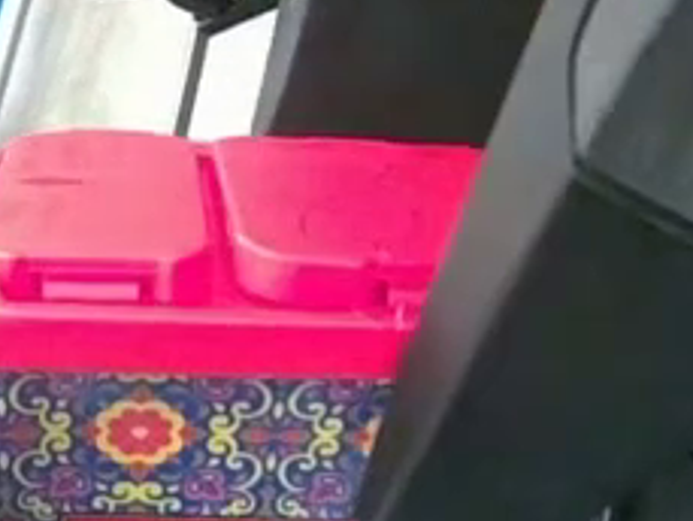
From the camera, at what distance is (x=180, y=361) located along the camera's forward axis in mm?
80

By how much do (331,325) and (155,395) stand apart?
16 mm

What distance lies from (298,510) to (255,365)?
1.5 cm

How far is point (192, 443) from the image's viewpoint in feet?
0.274

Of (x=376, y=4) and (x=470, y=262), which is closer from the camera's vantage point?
(x=470, y=262)

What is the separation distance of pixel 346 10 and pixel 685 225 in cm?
6.3

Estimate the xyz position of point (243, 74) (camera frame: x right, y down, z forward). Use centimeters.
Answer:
(-25.8, -45.8, 240.0)

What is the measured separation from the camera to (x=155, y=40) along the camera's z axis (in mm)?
2789

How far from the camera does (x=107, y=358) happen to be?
0.079 m

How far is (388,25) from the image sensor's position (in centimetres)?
12.6

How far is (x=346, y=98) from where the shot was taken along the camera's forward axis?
4.95 inches

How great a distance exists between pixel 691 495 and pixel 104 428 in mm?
50

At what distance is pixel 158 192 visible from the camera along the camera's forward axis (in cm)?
9.4

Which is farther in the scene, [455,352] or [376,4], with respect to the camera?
[376,4]

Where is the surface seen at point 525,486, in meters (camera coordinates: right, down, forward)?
(0.014, 0.018, 0.083)

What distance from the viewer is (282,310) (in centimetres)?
8.2

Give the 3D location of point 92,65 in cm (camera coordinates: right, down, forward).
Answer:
(-81.9, -62.9, 306.4)

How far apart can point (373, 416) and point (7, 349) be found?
0.102 feet

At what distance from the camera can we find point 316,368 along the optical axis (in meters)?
0.083
